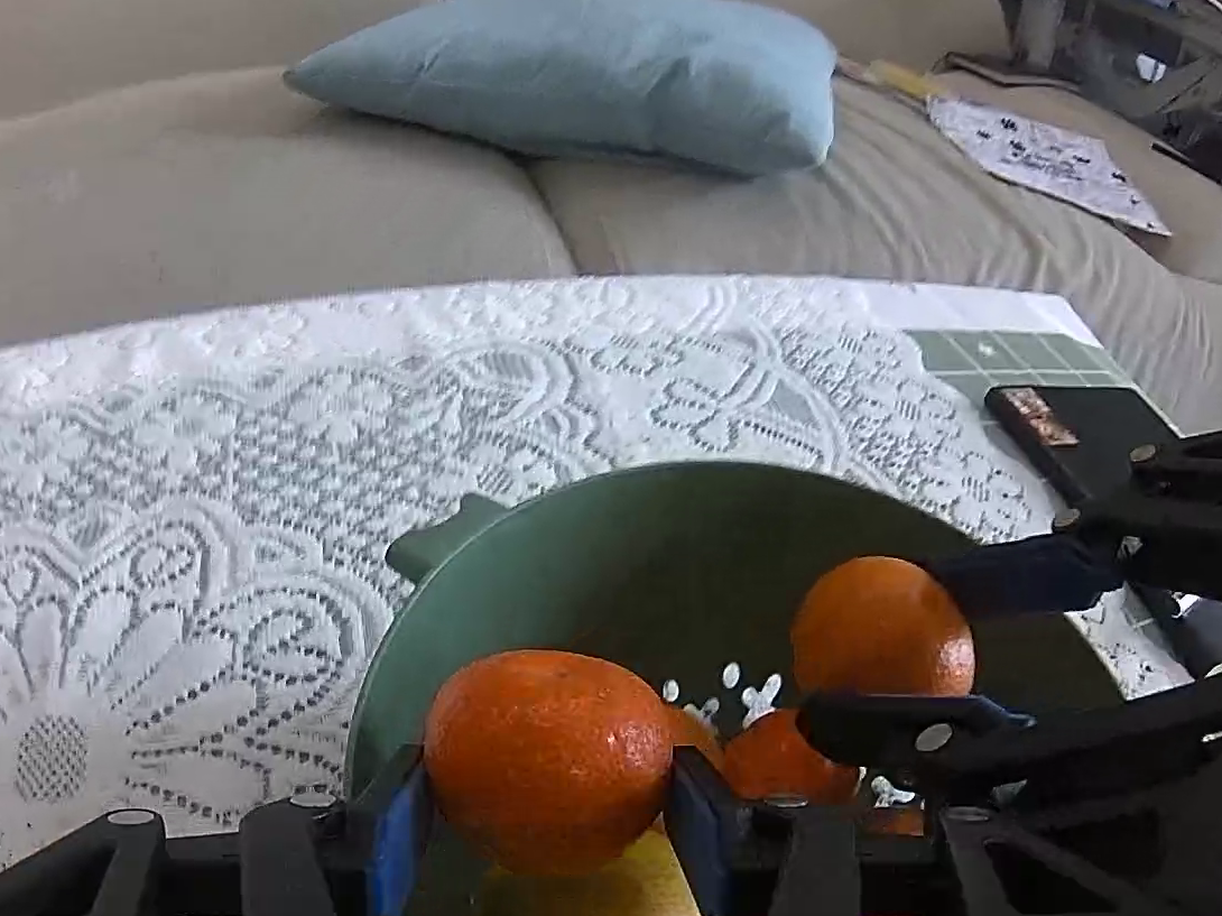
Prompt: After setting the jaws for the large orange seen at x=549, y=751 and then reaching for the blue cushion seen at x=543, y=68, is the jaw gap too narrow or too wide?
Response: too narrow

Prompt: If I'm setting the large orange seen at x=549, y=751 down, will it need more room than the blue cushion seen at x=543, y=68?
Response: no

